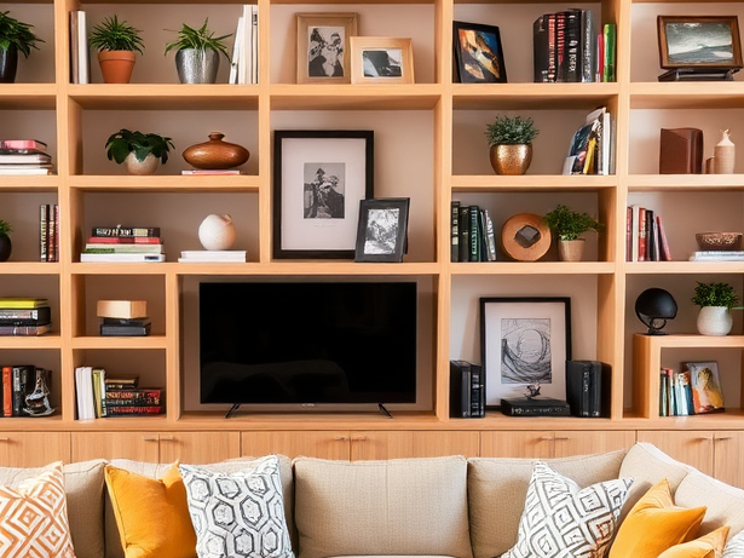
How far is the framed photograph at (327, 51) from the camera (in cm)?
515.6
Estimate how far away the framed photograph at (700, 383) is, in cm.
517.6
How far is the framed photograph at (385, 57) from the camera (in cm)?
503.5
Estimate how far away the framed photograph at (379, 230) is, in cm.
505.1
